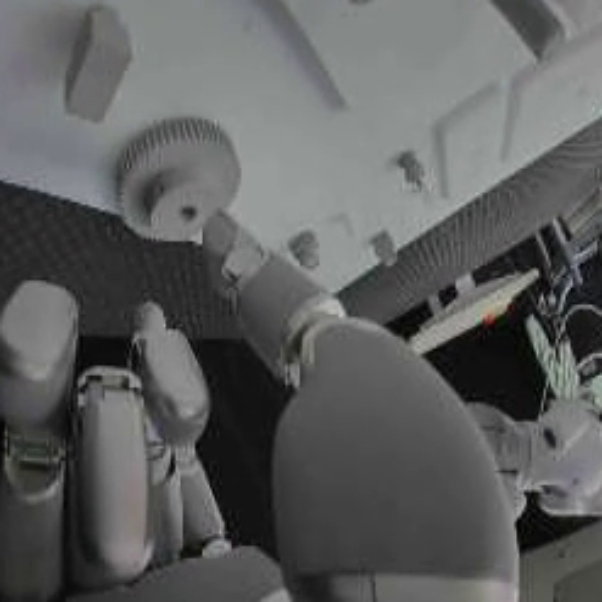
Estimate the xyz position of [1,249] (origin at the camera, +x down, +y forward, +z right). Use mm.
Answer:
(-28, 121, -150)

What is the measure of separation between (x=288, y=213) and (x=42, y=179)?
0.502ft

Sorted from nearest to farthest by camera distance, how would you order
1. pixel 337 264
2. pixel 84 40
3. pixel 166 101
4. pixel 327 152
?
pixel 84 40 → pixel 166 101 → pixel 327 152 → pixel 337 264

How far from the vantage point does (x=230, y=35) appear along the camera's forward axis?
10.7 centimetres

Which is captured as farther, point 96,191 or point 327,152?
point 327,152

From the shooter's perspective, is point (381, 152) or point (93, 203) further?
point (381, 152)

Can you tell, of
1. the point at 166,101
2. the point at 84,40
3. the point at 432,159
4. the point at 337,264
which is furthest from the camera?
the point at 337,264

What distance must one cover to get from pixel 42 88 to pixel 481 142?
27.4 centimetres

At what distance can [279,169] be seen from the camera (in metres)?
0.183

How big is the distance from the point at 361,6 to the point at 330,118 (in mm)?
62

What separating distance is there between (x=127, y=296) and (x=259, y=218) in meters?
0.107

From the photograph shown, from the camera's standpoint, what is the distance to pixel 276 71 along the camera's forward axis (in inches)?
5.09

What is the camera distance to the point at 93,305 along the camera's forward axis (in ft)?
0.671

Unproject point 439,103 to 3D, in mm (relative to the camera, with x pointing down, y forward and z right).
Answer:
(-98, 187, 88)

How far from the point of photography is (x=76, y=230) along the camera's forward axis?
14.4 cm

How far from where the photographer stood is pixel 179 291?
0.251 meters

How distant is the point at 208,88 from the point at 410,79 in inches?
3.84

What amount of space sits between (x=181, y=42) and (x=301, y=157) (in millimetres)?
92

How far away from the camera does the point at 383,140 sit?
0.200 metres

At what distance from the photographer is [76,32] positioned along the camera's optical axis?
0.252 ft

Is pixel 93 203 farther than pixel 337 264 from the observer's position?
No

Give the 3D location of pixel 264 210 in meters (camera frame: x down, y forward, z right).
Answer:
(-0.047, 0.210, -0.022)

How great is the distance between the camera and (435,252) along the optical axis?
0.467 m
